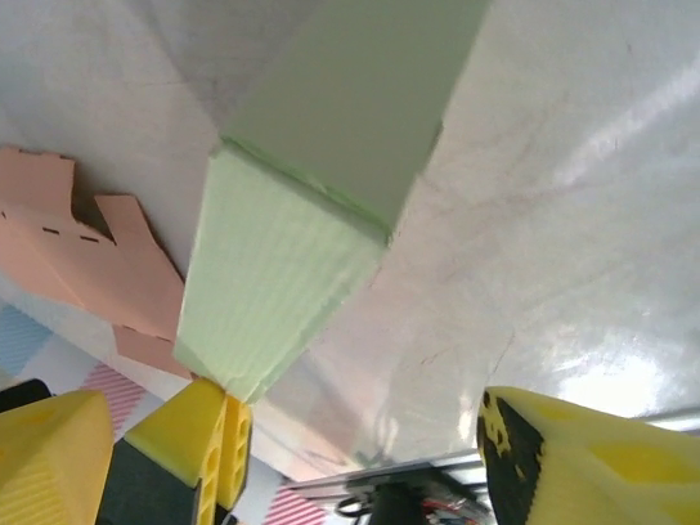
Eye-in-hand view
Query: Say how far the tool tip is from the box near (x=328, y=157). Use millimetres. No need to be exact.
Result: 49 mm
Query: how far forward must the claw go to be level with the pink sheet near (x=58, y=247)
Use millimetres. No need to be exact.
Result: 315 mm
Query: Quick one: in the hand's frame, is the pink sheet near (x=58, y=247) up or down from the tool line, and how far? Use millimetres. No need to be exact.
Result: 141 mm down
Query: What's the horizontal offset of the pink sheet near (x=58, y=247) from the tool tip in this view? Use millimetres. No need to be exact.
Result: 199 mm to the left
